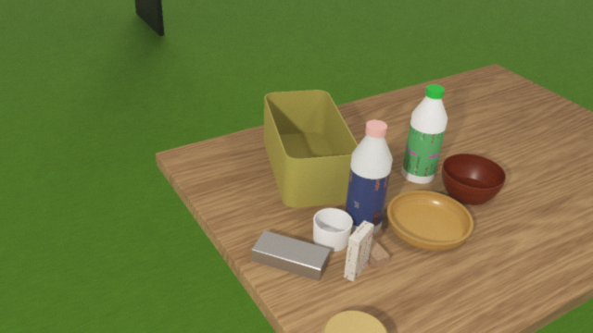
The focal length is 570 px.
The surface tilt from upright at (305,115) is 0 deg.
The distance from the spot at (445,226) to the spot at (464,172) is 15.8 cm.
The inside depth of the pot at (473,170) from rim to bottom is 4.2 cm.
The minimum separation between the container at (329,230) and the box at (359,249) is 2.9 cm.
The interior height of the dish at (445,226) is 2.0 cm.
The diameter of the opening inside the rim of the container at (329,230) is 5.6 cm.
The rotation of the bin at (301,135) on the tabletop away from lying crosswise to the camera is 78 deg.
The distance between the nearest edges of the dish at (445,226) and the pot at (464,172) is 1.7 cm.
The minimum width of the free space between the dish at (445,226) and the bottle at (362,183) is 0.7 cm.
